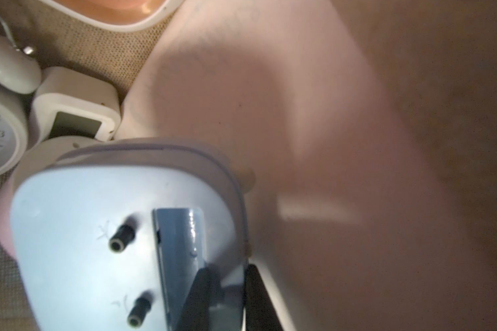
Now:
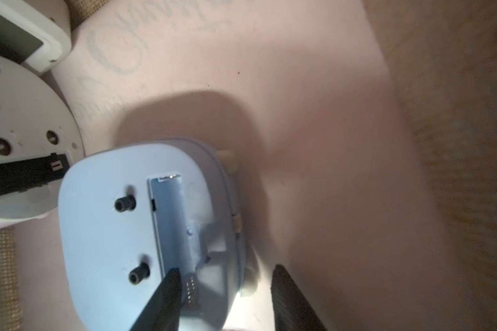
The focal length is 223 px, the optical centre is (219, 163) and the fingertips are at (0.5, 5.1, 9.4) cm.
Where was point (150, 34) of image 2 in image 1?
[168, 92]
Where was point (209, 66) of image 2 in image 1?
[217, 105]
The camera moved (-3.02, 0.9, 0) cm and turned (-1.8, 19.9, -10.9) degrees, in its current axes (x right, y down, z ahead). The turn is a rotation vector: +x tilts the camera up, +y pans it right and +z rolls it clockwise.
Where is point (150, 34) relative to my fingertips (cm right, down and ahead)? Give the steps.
In image 1: (168, 92)
Lens distortion: small
Without the rotation = (168, 92) rotated by (1.8, -19.9, 10.9) degrees = (93, 55)
Disparity in x = 93 - 150 = -57 px
Pixels from centre = 93 - 219 = -126 px
Depth = (focal length * move right - pixels from centre * move ahead) / disparity = (223 * (-3.02) - (-126) * 0) / (-57) = (-673.46 - 0) / (-57) = -673.46 / (-57) = 11.8 cm
Right of the camera ≈ -3.6 cm
Down from the camera ≈ -6.4 cm
From the fingertips = (right, down, depth) - fingertips = (-3.6, -6.4, 11.8) - (0.5, 5.1, 9.4) = (-4.1, -11.5, 2.4) cm
Between the fingers? no
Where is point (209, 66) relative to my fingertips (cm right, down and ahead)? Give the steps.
In image 1: (217, 105)
Lens distortion: small
Without the rotation = (217, 105) rotated by (1.8, -19.9, 10.9) degrees = (149, 87)
Disparity in x = 149 - 209 = -60 px
Pixels from centre = 149 - 219 = -70 px
Depth = (focal length * move right - pixels from centre * move ahead) / disparity = (223 * (-3.02) - (-70) * 0) / (-60) = (-673.46 - 0) / (-60) = -673.46 / (-60) = 11.2 cm
Right of the camera ≈ -0.5 cm
Down from the camera ≈ -4.5 cm
From the fingertips = (right, down, depth) - fingertips = (-0.5, -4.5, 11.2) - (0.5, 5.1, 9.4) = (-1.0, -9.6, 1.8) cm
Between the fingers? no
